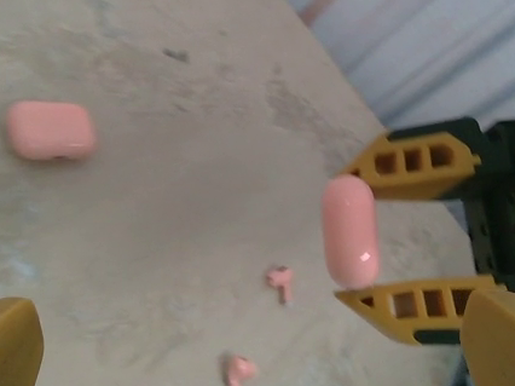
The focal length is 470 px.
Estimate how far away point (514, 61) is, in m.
0.668
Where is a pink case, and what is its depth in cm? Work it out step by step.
Location: (45, 130)
Edges: (7, 130), (93, 130)
Apparent span = 93 - 7 = 86 px
Real span ~ 5.8 cm
Distance from the camera = focal length * real span / apparent span = 470 * 5.8 / 86 = 31.7 cm
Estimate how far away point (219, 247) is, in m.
0.390
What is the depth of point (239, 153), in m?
0.475
